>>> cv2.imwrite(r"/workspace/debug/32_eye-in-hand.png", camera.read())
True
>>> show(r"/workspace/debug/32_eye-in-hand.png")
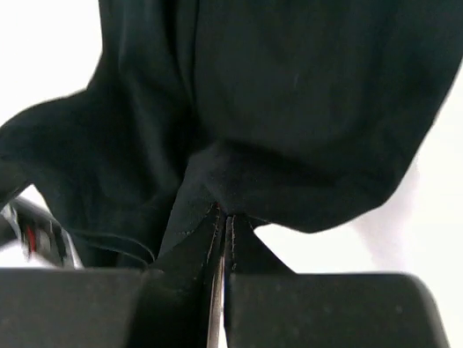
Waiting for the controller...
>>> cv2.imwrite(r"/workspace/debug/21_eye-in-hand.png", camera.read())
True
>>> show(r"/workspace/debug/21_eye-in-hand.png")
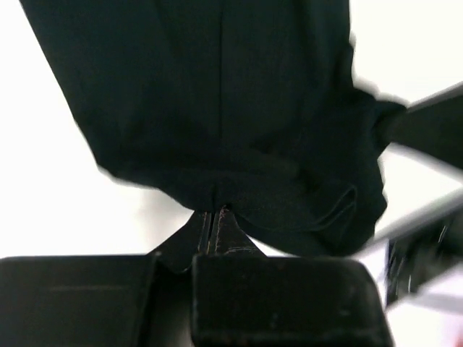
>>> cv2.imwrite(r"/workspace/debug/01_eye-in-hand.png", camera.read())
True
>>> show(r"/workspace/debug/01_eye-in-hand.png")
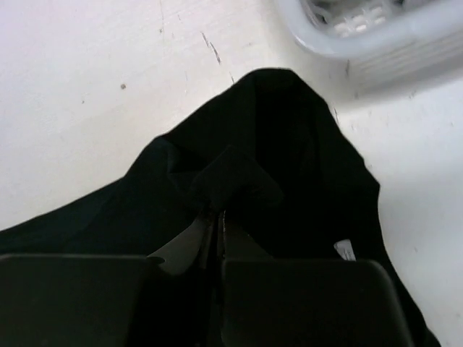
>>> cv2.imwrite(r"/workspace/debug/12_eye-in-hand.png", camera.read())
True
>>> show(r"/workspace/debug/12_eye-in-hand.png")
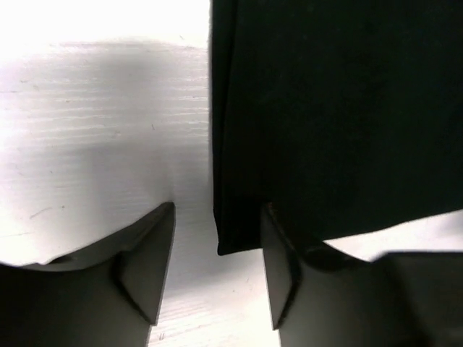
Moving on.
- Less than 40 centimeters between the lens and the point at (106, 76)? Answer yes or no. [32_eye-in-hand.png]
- Yes
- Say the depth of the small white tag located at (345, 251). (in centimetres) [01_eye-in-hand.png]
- 25.3 centimeters
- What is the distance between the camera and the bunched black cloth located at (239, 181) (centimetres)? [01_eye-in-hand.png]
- 13.5 centimeters
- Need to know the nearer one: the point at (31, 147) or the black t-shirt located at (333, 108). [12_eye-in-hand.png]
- The point at (31, 147)
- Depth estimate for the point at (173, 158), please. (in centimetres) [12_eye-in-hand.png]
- 13.7 centimeters
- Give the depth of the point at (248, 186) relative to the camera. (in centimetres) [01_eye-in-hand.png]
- 13.7 centimeters
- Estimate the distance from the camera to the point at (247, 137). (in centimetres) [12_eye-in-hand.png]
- 14.1 centimeters
